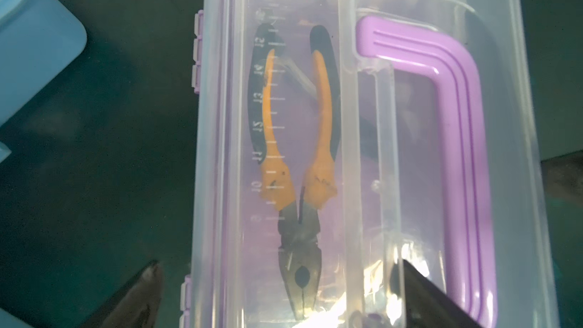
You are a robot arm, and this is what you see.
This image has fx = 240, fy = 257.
Figure out the three-component gripper-frame offset to the purple handle.
[A] 6.7 centimetres to the right; 7.4 centimetres down; 5.5 centimetres forward
[B] 6.7 centimetres to the left; 7.4 centimetres up; 5.5 centimetres forward
[C] 6.7 centimetres to the left; 7.4 centimetres down; 5.5 centimetres forward
[D] 6.7 centimetres to the right; 7.4 centimetres up; 5.5 centimetres forward
[D]
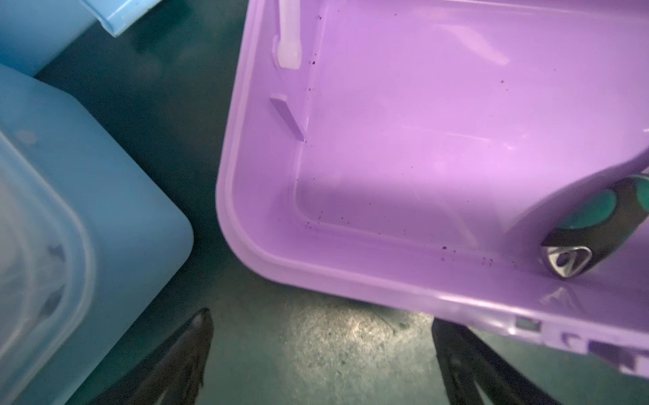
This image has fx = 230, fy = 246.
Figure out the three-component gripper-frame offset to the green-handled screwdriver.
[A] 13.3 centimetres to the right; 2.3 centimetres down; 3.0 centimetres forward
[B] 13.3 centimetres to the left; 2.3 centimetres up; 3.0 centimetres forward
[C] 13.3 centimetres to the left; 2.3 centimetres down; 3.0 centimetres forward
[D] 13.3 centimetres to the right; 2.3 centimetres up; 3.0 centimetres forward
[D]
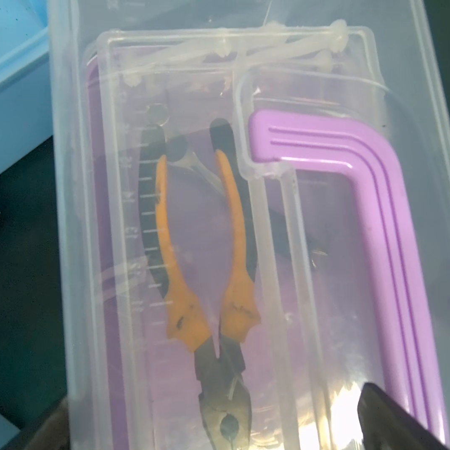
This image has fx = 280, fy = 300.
Figure out the three-component gripper-frame offset to the purple handle.
[A] 4.2 centimetres to the right; 7.1 centimetres up; 5.9 centimetres forward
[B] 4.2 centimetres to the left; 7.1 centimetres down; 5.9 centimetres forward
[C] 4.2 centimetres to the left; 7.1 centimetres up; 5.9 centimetres forward
[D] 4.2 centimetres to the right; 7.1 centimetres down; 5.9 centimetres forward
[A]
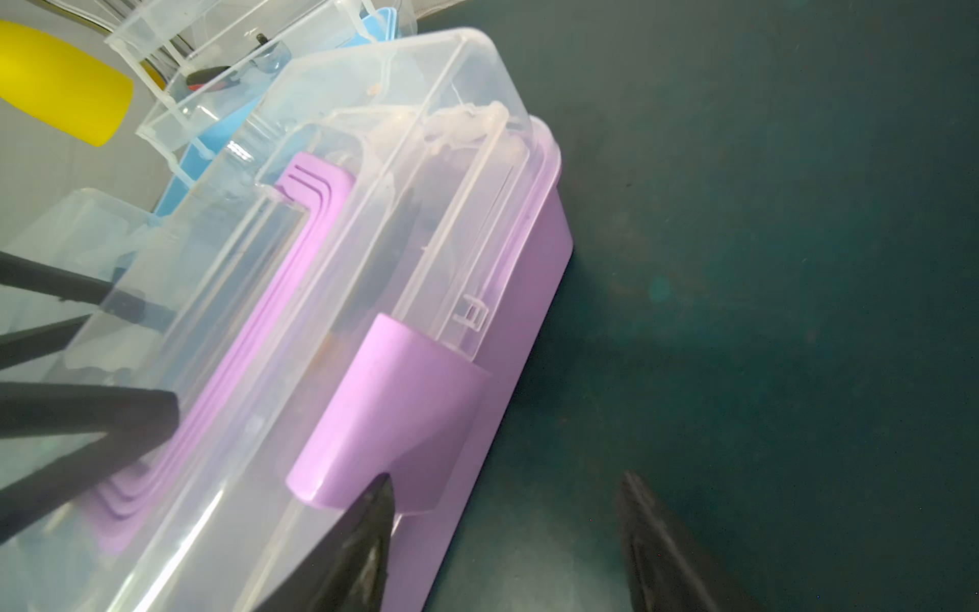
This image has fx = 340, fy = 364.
Figure out the three-component gripper-frame offset to the purple handle at pixel x=395, y=422.
[A] 3.0 centimetres to the right; 1.1 centimetres up; 1.6 centimetres forward
[B] 3.0 centimetres to the left; 1.1 centimetres up; 1.6 centimetres forward
[B]
